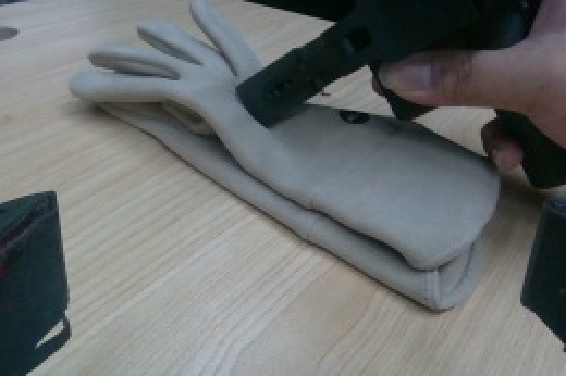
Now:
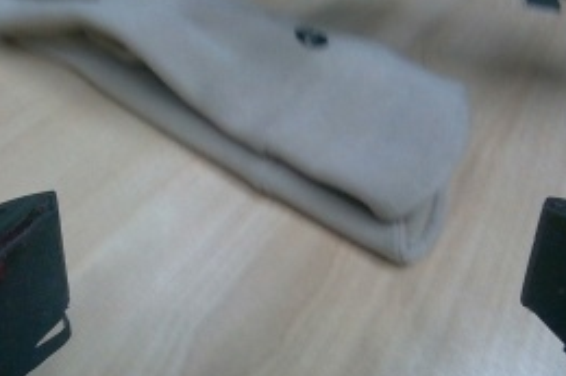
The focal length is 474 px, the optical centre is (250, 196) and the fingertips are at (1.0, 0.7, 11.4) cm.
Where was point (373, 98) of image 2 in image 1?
[410, 165]
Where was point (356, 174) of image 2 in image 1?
[391, 226]
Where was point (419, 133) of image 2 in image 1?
[452, 195]
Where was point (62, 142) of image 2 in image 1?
[137, 192]
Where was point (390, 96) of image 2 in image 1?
[424, 164]
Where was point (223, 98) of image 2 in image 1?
[276, 163]
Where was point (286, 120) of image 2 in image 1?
[330, 181]
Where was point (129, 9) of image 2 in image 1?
[203, 87]
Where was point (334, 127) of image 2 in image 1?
[374, 186]
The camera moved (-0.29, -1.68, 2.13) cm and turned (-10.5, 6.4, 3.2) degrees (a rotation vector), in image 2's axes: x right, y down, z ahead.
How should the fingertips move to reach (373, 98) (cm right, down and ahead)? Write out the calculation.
Same point in image 1: (410, 165)
Lens distortion: small
With the camera's turn undone = (410, 165) rotated by (10.5, -6.4, -3.2) degrees = (352, 70)
Parallax in y = 70 − 98 = -28 px
Pixels from centre = 70 − 196 = -126 px
Depth = (focal length × move down − pixels from centre × move ahead) / parallax = (474 × (-1.68) − (-126) × 2.13) / (-28) = (-796.32 − (-268.38)) / (-28) = -527.94 / (-28) = 18.9 cm
Right of the camera = (x − centre x) × depth / focal length = (373 − 250) × 18.9 / 474 = 4.9 cm
Down from the camera = (y − centre y) × depth / focal length = (98 − 196) × 18.9 / 474 = -3.9 cm
Offset = (right, down, depth) − fingertips = (4.9, -3.9, 18.9) − (1.0, 0.7, 11.4) = (3.9, -4.6, 7.5) cm
If I closed now, would that point be between the fingertips? no
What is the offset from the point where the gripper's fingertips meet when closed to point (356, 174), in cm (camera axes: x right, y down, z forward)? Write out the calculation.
Same point in image 1: (391, 226)
Lens distortion: small
With the camera's turn undone = (391, 226) rotated by (10.5, -6.4, -3.2) degrees = (335, 133)
Parallax in y = 133 − 174 = -41 px
Pixels from centre = 133 − 196 = -63 px
Depth = (focal length × move down − pixels from centre × move ahead) / parallax = (474 × (-1.68) − (-63) × 2.13) / (-41) = (-796.32 − (-134.19)) / (-41) = -662.13 / (-41) = 16.1 cm
Right of the camera = (x − centre x) × depth / focal length = (356 − 250) × 16.1 / 474 = 3.6 cm
Down from the camera = (y − centre y) × depth / focal length = (174 − 196) × 16.1 / 474 = -0.7 cm
Offset = (right, down, depth) − fingertips = (3.6, -0.7, 16.1) − (1.0, 0.7, 11.4) = (2.6, -1.4, 4.7) cm
If I closed now, would that point be between the fingertips? no
